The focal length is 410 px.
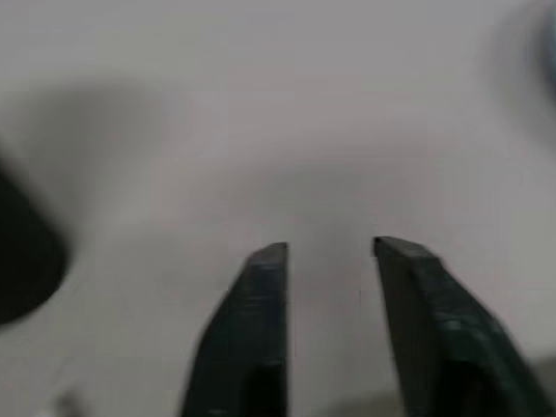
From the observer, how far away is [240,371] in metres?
0.062

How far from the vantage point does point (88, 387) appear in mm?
164

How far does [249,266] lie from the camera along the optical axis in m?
0.083

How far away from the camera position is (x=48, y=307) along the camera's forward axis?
7.22 inches

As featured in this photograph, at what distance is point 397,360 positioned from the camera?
8.3 cm

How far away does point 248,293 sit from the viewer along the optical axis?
0.245 ft

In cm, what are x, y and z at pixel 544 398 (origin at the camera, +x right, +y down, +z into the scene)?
(3.9, 2.8, 5.7)

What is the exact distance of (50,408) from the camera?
16.0 cm

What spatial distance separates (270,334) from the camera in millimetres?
66

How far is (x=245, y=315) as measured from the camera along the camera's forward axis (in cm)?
7.0
